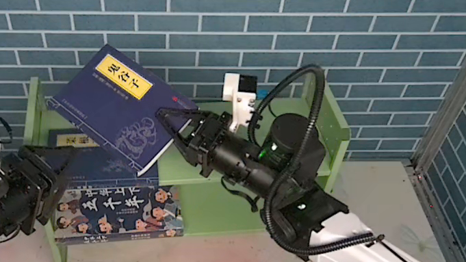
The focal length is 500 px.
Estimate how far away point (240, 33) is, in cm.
102.0
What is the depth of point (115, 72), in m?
0.75
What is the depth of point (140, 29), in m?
1.02
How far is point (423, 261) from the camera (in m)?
1.07
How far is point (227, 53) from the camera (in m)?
1.06
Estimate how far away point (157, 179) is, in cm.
82.2
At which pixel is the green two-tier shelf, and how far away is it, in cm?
(60, 257), 97.9 cm
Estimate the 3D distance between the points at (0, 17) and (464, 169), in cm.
103.9
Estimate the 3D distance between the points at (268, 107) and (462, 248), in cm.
70.8
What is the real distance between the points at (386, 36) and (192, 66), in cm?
40.0
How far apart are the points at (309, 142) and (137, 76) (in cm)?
30.1
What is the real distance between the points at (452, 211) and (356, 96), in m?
0.35
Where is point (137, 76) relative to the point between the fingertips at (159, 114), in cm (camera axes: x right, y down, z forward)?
-3.2, -6.1, 2.6
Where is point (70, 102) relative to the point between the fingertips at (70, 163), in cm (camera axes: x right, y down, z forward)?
-0.7, -9.4, 4.3
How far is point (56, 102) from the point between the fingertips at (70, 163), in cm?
10.8
